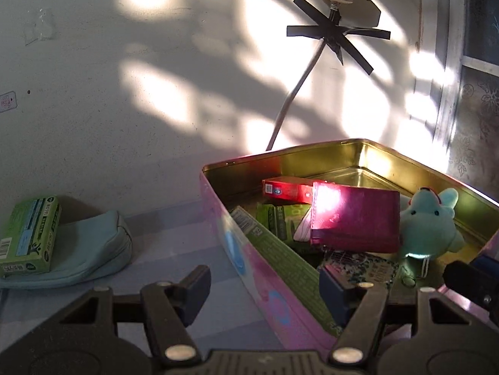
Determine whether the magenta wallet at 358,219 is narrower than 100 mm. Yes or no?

Yes.

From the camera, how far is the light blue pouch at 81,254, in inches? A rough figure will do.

I'd say 11 in.

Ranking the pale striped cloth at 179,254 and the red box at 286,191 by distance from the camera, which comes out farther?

The farther one is the red box.

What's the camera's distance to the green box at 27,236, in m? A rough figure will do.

About 0.26 m from the camera.

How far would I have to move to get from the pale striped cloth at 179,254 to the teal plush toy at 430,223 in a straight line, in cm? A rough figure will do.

Just about 29 cm.

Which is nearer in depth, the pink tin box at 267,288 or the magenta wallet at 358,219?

The pink tin box is closer.

